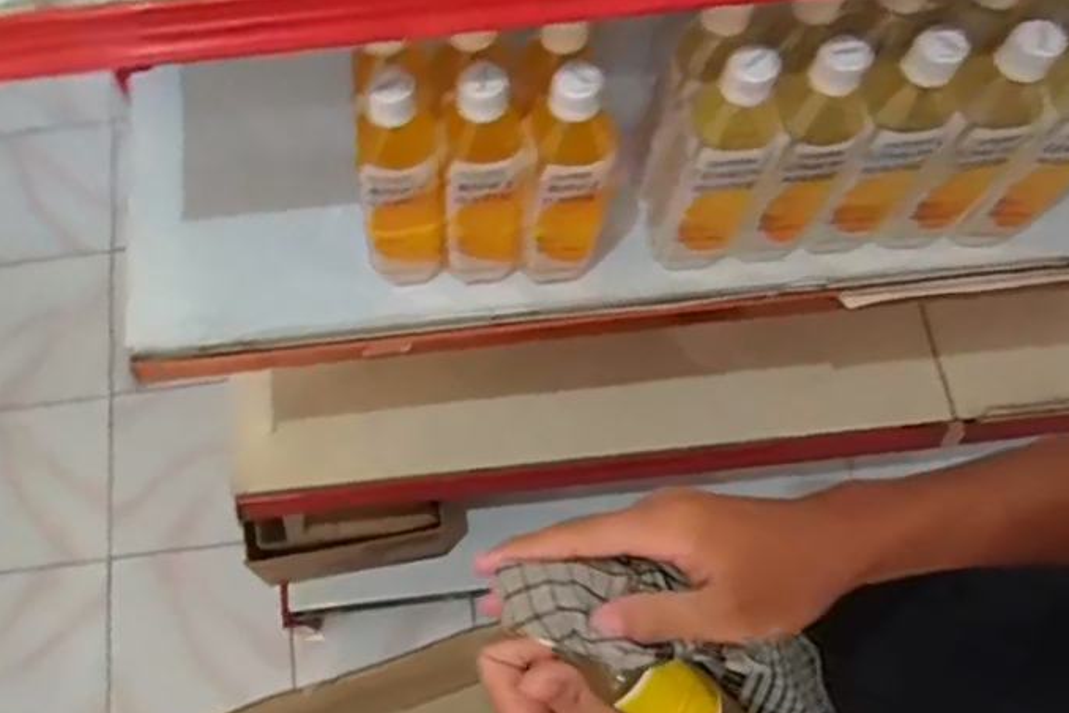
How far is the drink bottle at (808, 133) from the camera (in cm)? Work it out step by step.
Edge pixels: (863, 38), (767, 259)
True span ≈ 17.7 cm
Span in the image = √((863 − 767)² + (259 − 38)²) = 241 px
Focal length ≈ 880 px
Depth = focal length × true span / span in the image = 880 × 17.7 / 241 = 64.6 cm
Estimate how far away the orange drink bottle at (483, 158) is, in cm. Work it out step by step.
Edge pixels: (496, 63), (479, 282)
True span ≈ 16.3 cm
Span in the image = √((496 − 479)² + (282 − 63)²) = 220 px
Depth = focal length × true span / span in the image = 880 × 16.3 / 220 = 65.2 cm
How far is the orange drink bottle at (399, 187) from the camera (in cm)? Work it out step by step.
Edge pixels: (399, 63), (398, 283)
True span ≈ 16.4 cm
Span in the image = √((399 − 398)² + (283 − 63)²) = 220 px
Depth = focal length × true span / span in the image = 880 × 16.4 / 220 = 65.6 cm
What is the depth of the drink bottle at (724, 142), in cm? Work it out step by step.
Edge pixels: (762, 44), (684, 267)
True span ≈ 17.4 cm
Span in the image = √((762 − 684)² + (267 − 44)²) = 236 px
Depth = focal length × true span / span in the image = 880 × 17.4 / 236 = 64.9 cm
